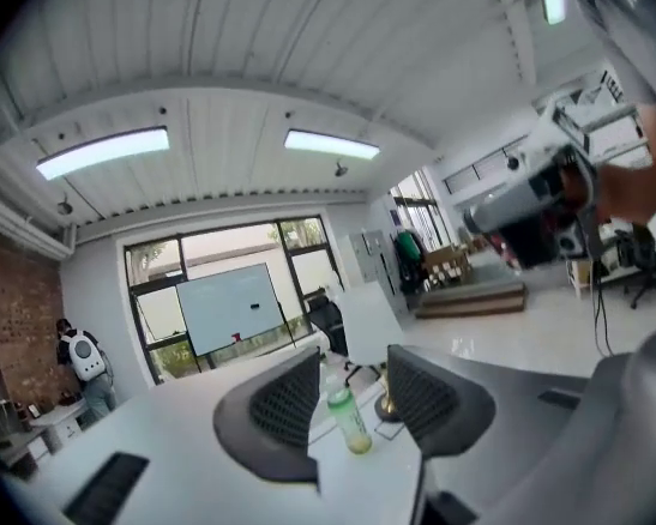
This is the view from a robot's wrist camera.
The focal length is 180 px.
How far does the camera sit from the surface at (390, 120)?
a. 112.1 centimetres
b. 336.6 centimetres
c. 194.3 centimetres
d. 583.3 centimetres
c

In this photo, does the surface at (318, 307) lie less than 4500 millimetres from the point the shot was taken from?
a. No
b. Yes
b

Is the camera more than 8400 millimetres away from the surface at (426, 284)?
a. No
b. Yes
a

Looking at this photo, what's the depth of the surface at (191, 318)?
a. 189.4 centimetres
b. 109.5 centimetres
a

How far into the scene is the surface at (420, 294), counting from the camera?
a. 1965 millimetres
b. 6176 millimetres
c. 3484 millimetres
c

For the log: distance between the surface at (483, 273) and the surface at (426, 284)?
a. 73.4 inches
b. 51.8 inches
b

